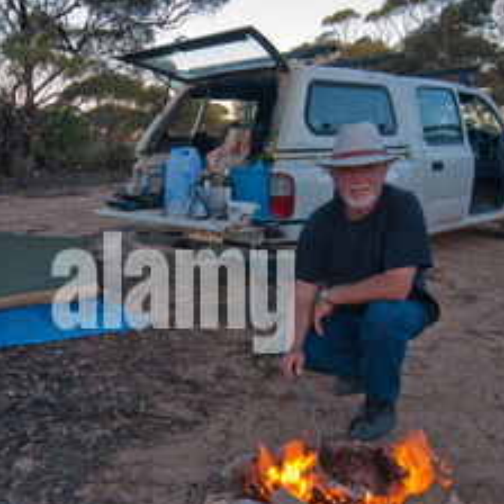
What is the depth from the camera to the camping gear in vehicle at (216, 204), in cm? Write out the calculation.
Opposite edges: (196, 190), (230, 190)
Real size across the view ≈ 28.1 cm
Size in pixels = 230 - 196 = 34 px
Focal length ≈ 560 px
Depth = focal length * real size / size in pixels = 560 * 28.1 / 34 = 462.8 cm
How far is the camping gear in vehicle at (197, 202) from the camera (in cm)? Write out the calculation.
Opposite edges: (198, 188), (198, 220)
Real size across the view ≈ 26.2 cm
Size in pixels = 220 - 188 = 32 px
Depth = focal length * real size / size in pixels = 560 * 26.2 / 32 = 458.5 cm
